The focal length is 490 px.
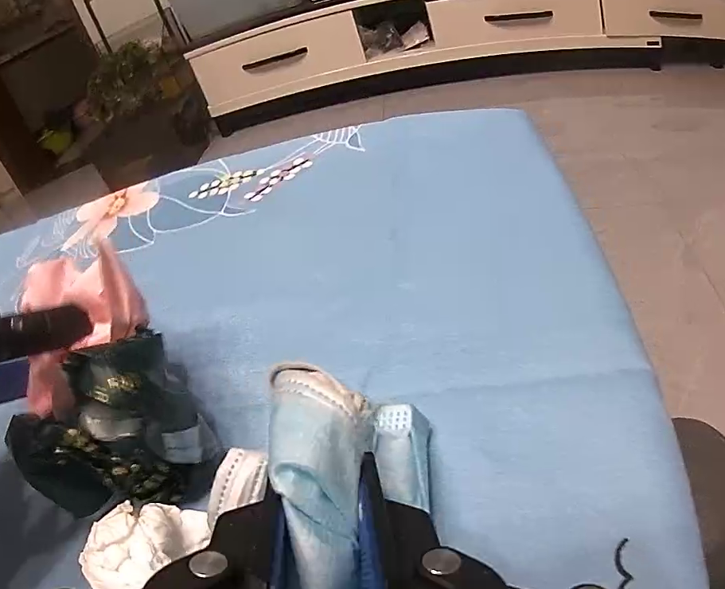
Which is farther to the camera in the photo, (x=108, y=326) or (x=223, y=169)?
(x=223, y=169)

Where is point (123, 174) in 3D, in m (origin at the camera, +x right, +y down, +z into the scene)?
(-0.864, -0.460, 1.618)

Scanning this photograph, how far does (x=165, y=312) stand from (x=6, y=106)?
2952 mm

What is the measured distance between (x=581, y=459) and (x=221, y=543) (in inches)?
4.59

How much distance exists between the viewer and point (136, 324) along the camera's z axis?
161mm

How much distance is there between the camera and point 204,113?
169.8cm

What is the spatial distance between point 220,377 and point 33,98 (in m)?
3.35

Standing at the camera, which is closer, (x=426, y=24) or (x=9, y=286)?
(x=9, y=286)

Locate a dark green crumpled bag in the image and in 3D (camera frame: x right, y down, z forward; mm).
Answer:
[119,434], at (-77, 43, 137)

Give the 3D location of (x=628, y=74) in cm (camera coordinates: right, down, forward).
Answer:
(94.3, -79.7, 142.7)

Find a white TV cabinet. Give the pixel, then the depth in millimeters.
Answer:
[454, 36], 1476 millimeters

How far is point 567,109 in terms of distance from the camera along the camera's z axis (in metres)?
1.30

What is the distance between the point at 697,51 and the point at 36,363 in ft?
7.23

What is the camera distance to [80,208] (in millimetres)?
436

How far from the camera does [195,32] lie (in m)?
1.57

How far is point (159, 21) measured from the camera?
1.71 m

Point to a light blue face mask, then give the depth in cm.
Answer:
(326, 458), 10.2 cm

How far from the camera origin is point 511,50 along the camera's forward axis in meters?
1.48

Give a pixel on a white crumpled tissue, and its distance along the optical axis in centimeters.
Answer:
(135, 545), 12.4 centimeters

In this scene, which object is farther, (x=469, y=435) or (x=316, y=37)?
(x=316, y=37)

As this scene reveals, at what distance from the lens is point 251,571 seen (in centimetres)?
7.2
